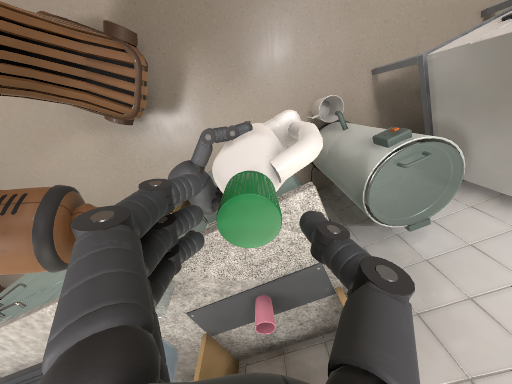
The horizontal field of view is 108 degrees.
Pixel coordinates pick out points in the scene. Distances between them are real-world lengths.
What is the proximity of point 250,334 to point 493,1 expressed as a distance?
1988 mm

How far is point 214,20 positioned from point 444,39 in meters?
1.278

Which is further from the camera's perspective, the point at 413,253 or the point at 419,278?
the point at 413,253

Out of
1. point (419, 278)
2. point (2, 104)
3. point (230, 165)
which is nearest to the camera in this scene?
point (230, 165)

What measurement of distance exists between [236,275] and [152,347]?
51.6cm

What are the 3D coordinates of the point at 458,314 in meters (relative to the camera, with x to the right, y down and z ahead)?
(0.591, 0.358, 0.539)

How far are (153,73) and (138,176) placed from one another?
2.212 ft

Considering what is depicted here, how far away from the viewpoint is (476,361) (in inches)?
18.07

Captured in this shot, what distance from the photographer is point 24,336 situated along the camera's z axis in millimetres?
599

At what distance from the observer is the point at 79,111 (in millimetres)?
1133

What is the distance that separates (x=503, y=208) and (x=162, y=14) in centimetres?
176.2

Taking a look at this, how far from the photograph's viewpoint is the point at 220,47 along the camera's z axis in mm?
1021

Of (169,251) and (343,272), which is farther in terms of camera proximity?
(169,251)

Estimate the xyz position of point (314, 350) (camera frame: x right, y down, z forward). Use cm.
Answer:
(19.8, 53.7, 62.6)

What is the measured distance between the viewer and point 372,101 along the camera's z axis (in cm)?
115.9

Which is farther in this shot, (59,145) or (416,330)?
(59,145)

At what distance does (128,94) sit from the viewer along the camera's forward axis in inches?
33.73

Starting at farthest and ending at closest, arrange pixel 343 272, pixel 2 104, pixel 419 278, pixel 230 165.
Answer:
pixel 2 104
pixel 419 278
pixel 230 165
pixel 343 272

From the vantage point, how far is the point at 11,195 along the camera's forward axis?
0.757ft

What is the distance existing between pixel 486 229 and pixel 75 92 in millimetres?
1651

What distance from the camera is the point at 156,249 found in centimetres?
9.2

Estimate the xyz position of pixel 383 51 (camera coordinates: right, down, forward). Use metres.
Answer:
(0.725, -0.799, 1.051)

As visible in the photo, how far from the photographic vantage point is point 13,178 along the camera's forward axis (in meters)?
1.298
